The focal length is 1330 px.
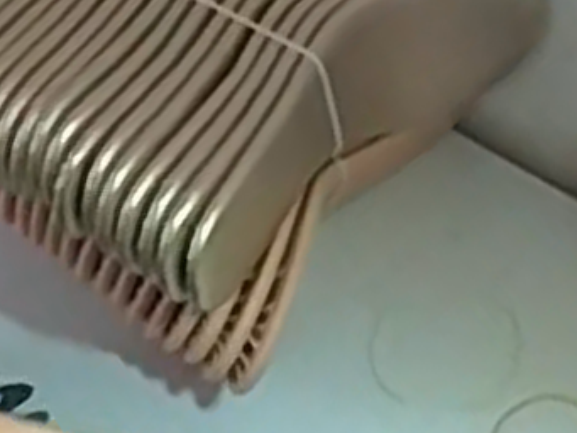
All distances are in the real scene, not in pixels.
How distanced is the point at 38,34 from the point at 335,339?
7.77 inches

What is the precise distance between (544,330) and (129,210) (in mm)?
229

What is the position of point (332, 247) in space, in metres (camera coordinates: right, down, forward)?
(0.022, 0.015, 0.659)

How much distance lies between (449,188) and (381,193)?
35 millimetres

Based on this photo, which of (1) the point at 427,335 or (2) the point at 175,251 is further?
(1) the point at 427,335

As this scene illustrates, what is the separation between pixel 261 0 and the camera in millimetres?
593

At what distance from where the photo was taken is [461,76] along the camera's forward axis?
0.65 meters

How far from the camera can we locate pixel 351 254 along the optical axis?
659 mm

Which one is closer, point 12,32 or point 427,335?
point 12,32

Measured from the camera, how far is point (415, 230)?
26.50 inches

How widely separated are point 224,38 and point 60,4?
75mm

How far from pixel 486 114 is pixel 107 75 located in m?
0.24

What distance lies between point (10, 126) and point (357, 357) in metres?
0.20

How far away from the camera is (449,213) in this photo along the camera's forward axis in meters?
0.68

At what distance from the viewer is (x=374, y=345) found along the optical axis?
0.63m

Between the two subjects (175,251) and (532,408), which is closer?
(175,251)

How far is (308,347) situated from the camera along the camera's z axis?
24.53 inches

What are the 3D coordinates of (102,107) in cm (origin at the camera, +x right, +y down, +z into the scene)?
(-7.7, -4.5, 54.5)

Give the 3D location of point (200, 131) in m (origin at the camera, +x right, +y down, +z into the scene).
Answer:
(-0.036, -0.035, 0.540)

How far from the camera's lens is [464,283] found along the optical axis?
25.79 inches

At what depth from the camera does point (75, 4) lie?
58.4cm
